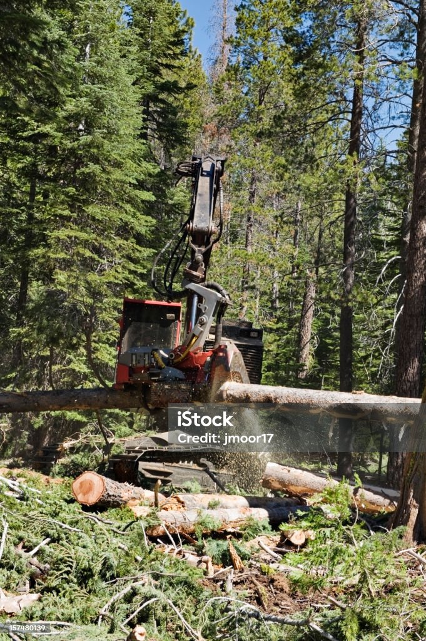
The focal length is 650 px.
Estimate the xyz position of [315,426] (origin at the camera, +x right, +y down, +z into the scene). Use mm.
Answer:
(2627, 2715, 16562)

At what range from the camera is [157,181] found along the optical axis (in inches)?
883

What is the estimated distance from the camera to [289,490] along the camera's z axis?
9773mm

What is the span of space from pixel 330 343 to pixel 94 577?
76.3 ft

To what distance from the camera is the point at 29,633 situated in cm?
472

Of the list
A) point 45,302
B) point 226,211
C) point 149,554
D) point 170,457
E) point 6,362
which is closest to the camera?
point 149,554

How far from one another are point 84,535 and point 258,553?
69.1 inches

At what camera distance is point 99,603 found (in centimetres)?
530

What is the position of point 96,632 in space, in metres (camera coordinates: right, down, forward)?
(-0.87, 2.34, 4.84)

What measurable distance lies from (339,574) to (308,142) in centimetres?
1342

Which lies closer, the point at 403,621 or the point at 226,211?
the point at 403,621

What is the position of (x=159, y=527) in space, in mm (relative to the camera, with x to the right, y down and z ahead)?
(-579, 2226, 6965)

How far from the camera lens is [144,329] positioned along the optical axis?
1333 centimetres

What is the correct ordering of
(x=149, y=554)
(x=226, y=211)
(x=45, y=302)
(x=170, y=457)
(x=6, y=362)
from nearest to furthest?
(x=149, y=554) → (x=170, y=457) → (x=45, y=302) → (x=6, y=362) → (x=226, y=211)

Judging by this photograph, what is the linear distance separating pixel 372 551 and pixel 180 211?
1898cm

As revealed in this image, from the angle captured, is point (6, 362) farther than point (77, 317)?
Yes

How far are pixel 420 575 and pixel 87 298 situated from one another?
1265 centimetres

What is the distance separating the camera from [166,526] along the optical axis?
7.09 meters

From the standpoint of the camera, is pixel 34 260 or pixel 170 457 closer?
pixel 170 457

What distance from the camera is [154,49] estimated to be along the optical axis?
23250mm

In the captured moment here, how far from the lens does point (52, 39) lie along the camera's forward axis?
13805mm

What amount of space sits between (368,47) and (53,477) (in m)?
11.4

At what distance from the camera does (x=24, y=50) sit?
11297 millimetres
